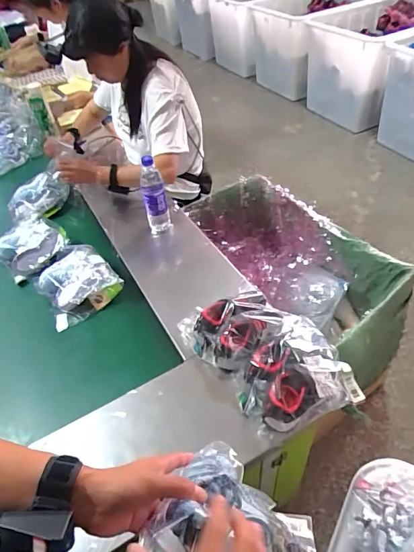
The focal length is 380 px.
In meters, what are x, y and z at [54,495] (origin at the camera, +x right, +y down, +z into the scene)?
(-0.156, 0.225, 0.392)

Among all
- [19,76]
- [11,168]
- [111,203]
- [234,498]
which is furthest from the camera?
[19,76]

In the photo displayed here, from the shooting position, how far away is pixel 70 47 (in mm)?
1066

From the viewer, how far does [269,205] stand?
4.788 ft

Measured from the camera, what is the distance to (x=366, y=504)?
650 mm

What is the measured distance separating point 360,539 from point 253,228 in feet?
3.620

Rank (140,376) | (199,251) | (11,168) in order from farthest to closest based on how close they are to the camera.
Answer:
1. (11,168)
2. (199,251)
3. (140,376)

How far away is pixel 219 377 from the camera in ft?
2.718

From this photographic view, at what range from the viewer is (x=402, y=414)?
4.677 ft

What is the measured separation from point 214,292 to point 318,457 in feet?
2.566

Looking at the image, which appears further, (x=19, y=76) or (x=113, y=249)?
(x=19, y=76)

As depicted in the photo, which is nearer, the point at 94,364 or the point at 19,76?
the point at 94,364

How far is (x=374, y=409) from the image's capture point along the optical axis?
1.444 metres

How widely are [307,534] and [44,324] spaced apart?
0.802 meters

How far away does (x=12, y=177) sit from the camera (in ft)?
4.973

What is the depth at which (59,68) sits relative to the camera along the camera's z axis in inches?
83.63

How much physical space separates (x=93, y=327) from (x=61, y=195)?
1.840 feet

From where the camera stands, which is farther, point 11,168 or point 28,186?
point 11,168

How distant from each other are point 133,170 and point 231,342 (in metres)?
0.689

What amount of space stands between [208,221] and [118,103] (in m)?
0.528

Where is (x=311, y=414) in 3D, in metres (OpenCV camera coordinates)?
(0.194, 0.256, 0.711)

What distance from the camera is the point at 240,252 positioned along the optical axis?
1526 millimetres

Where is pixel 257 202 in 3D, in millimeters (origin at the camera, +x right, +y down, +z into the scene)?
(193, -284, 1479)
